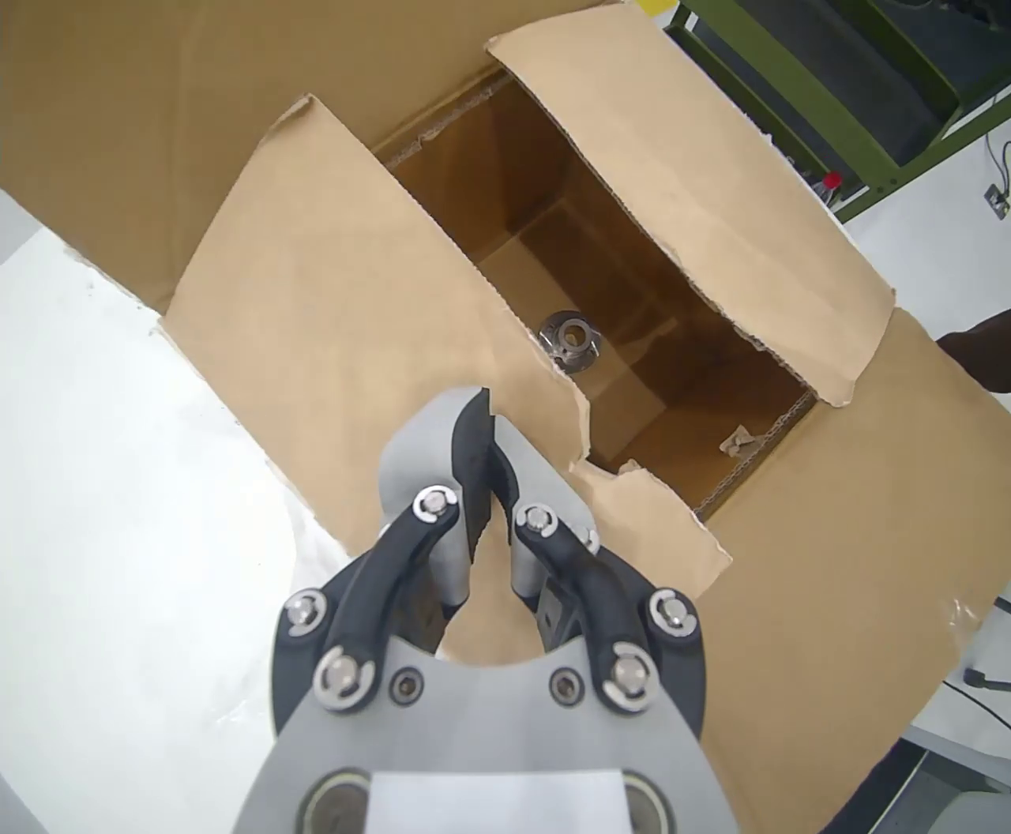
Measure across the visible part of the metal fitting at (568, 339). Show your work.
Real span ≈ 5.8 cm
Opposite edges: (547, 317), (592, 364)
Apparent span = sqrt((592 - 547)^2 + (364 - 317)^2) = 65 px
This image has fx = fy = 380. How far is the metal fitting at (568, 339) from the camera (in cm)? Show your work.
Distance from the camera = focal length * real span / apparent span = 380 * 5.8 / 65 = 33.9 cm
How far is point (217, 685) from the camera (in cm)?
29.5
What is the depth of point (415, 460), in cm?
10.4
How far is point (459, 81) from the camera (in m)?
0.179
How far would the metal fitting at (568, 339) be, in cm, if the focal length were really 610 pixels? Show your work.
Distance from the camera = focal length * real span / apparent span = 610 * 5.8 / 65 = 54.4 cm
